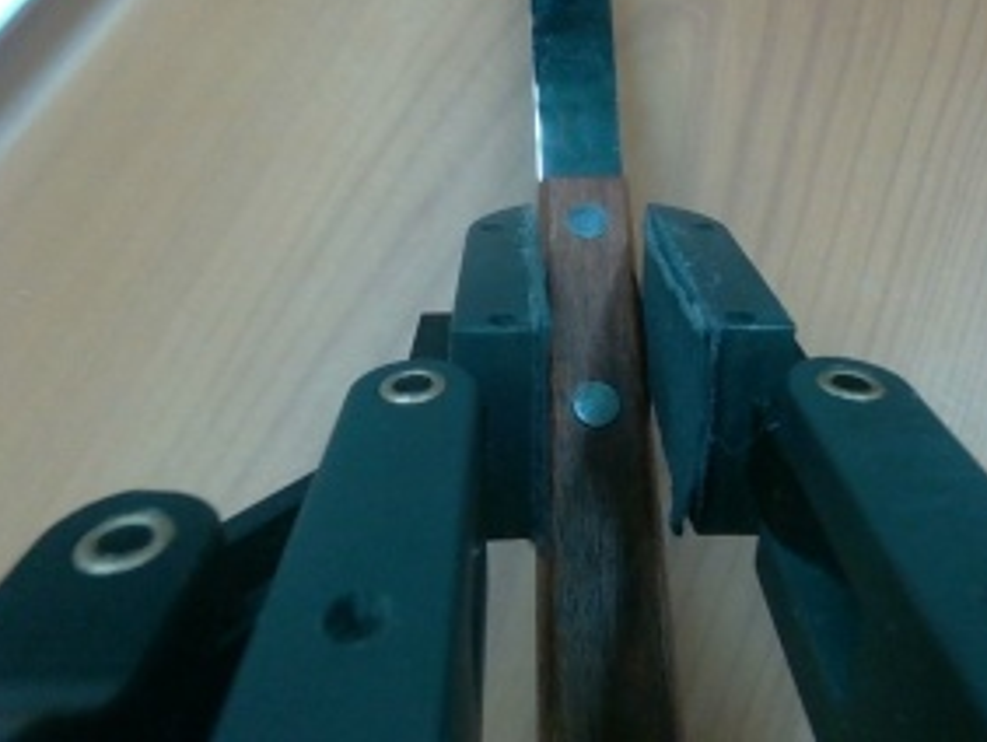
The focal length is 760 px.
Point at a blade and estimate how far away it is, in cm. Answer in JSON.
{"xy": [579, 134], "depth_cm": 11.3}
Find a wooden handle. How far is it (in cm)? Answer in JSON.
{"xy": [603, 582], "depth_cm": 8.2}
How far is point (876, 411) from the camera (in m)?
0.069
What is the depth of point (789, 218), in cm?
13.6
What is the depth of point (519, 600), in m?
0.108
